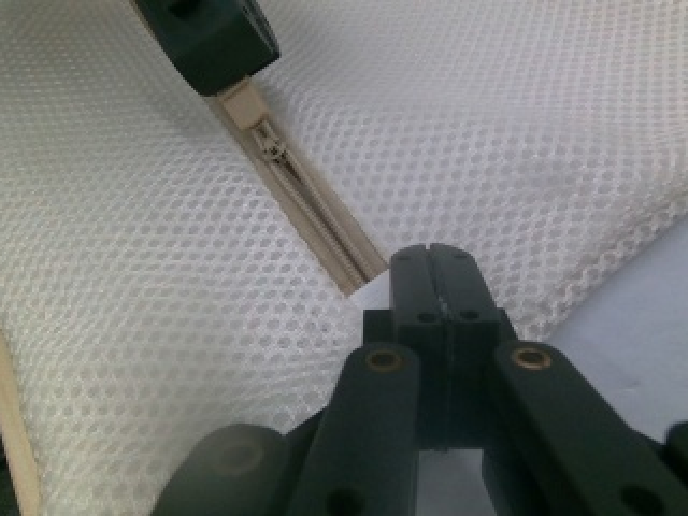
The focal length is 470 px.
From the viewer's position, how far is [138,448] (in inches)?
3.43

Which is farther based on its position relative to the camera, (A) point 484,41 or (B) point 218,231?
(A) point 484,41

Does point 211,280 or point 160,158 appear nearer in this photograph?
point 211,280

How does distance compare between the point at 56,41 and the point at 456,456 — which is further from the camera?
the point at 56,41

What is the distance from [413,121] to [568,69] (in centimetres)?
6.4

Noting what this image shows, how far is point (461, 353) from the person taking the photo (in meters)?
0.073

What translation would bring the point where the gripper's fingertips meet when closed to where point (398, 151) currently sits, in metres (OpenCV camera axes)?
(-0.003, -0.039, 0.021)

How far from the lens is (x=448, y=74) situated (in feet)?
0.532

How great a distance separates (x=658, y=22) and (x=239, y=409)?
0.198m

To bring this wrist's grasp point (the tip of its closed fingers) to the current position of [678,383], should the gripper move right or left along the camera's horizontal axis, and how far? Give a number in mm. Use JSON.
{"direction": "right", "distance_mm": 64}

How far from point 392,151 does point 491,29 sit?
8.4 cm

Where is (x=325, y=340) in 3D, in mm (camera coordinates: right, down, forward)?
(-3, 17, 95)

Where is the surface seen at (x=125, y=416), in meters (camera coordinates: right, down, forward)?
(-0.041, 0.030, 0.091)

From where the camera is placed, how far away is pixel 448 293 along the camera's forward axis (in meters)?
0.081

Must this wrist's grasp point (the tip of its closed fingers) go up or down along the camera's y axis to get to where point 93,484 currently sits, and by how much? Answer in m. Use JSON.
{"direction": "down", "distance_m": 0.032}

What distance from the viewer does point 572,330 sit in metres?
0.112

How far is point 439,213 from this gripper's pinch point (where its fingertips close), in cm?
2.0

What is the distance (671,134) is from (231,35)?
0.419 feet

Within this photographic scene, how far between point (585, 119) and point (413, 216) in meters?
0.072

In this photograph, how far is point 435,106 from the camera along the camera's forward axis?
150 mm

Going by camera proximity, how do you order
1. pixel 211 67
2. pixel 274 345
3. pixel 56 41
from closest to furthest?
pixel 274 345 → pixel 211 67 → pixel 56 41

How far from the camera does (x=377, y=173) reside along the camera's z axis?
0.423ft

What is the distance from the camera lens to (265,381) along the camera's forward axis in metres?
0.093

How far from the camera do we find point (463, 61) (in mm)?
166

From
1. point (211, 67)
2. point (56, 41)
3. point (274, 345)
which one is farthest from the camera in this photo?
point (56, 41)

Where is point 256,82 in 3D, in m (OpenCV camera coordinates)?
(-0.032, -0.065, 0.176)

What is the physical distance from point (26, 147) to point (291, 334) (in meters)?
0.119
